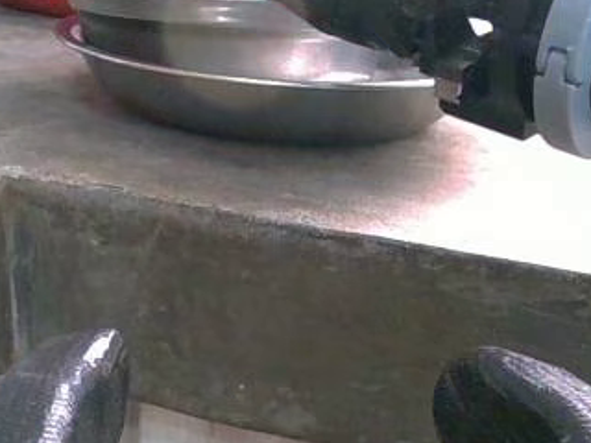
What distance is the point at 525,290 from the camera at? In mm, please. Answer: 208 mm.
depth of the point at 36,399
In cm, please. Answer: 7.3 cm.
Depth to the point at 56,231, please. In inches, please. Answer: 9.3 in.
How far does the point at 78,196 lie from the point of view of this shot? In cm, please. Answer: 23.0 cm.
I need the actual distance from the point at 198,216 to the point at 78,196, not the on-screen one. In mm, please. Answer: 39 mm.
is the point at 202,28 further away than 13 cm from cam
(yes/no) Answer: Yes.
